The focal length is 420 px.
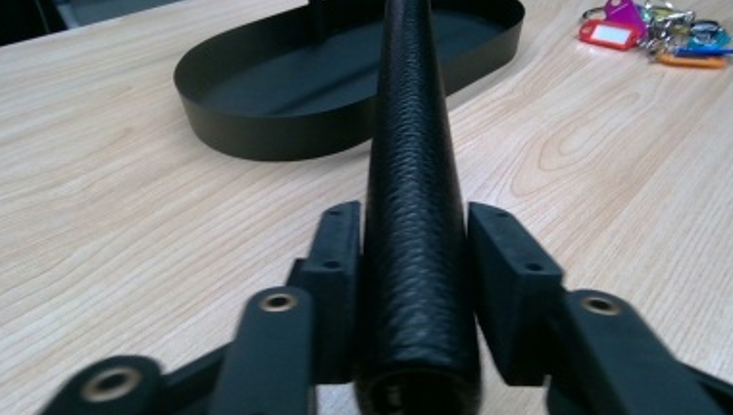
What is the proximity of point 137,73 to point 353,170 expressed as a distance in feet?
0.741

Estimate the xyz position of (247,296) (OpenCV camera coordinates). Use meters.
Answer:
(-0.052, 0.039, 0.182)

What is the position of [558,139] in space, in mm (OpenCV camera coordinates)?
(121, -43, 260)

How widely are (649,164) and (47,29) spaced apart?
1823 mm

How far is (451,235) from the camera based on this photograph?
0.304ft

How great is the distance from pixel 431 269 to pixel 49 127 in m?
0.316

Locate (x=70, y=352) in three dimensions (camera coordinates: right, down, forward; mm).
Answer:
(-117, 57, 165)

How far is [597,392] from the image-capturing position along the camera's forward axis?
5.5cm

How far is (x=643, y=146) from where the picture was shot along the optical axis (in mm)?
251

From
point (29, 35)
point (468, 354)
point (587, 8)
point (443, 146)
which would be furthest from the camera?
point (29, 35)

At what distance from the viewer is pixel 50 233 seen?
0.701 feet

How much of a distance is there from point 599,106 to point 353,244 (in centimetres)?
26.9

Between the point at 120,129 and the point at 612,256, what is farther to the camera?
the point at 120,129

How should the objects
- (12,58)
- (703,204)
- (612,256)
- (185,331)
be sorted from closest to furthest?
(185,331) → (612,256) → (703,204) → (12,58)

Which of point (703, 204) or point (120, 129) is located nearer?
point (703, 204)

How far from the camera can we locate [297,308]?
7.0 cm

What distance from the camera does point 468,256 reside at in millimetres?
94

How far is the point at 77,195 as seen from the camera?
0.770ft

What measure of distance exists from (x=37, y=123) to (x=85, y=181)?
93 millimetres

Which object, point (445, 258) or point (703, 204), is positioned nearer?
point (445, 258)

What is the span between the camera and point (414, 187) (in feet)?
0.334

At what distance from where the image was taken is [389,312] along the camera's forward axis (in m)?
0.077
